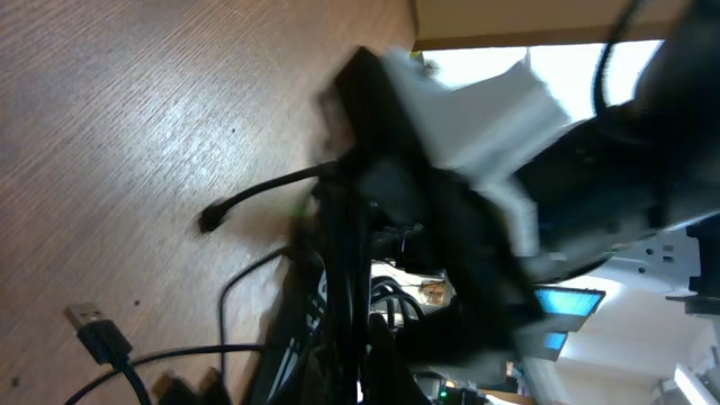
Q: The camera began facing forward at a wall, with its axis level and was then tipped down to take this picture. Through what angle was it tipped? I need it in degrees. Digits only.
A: 23
